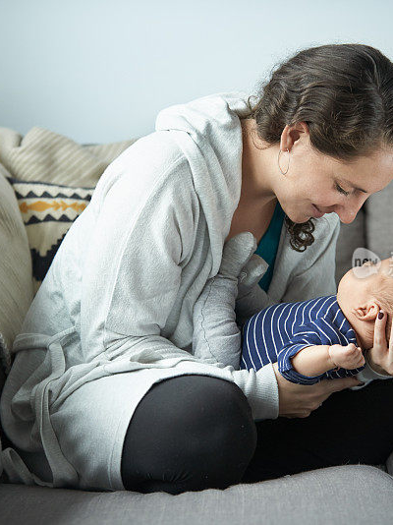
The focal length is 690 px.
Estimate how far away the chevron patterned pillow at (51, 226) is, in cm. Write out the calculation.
Endpoints: (36, 182), (36, 287)
Real size: about 23.8 cm
Size in the image = 287 - 182 = 105 px
Depth = focal length * real size / size in the image = 690 * 23.8 / 105 = 156.4 cm
